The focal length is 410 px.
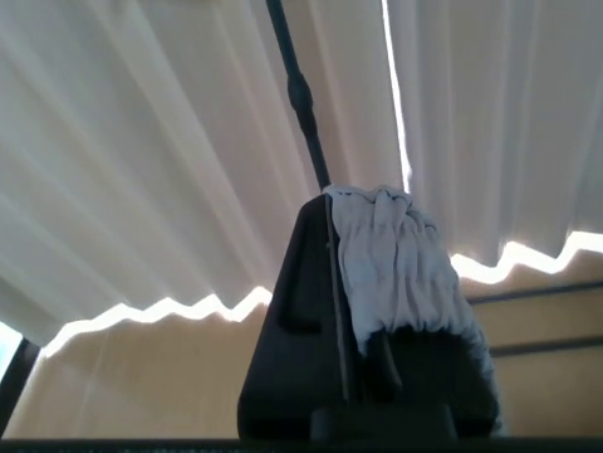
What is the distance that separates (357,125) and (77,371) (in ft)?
4.018

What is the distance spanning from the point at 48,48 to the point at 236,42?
0.344m

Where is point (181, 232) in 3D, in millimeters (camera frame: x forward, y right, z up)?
(1114, -322, -14)

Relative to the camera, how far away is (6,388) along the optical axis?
136.8cm

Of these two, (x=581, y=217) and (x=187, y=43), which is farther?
(x=581, y=217)

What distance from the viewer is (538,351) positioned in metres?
1.034

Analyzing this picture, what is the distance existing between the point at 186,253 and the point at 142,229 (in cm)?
13.6

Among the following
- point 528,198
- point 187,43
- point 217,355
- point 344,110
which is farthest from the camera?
point 217,355

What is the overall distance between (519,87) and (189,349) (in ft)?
3.799

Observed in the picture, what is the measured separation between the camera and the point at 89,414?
4.132 feet

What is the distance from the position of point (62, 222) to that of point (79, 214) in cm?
6.5

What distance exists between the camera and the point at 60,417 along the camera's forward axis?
1.281m

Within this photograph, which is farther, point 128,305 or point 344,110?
point 128,305

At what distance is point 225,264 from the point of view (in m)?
1.245

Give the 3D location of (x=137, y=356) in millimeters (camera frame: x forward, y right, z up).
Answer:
(1349, -536, -426)

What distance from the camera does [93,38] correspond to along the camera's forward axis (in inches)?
29.39

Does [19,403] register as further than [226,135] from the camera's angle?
Yes

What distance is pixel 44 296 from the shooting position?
1.348 meters

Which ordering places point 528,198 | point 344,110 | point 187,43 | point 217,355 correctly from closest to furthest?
1. point 187,43
2. point 344,110
3. point 528,198
4. point 217,355

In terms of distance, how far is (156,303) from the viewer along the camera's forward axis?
4.528 feet

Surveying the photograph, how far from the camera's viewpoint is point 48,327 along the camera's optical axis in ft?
4.805

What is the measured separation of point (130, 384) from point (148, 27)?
106.4 cm

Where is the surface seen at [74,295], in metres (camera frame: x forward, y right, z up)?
(1.343, -0.737, -0.223)
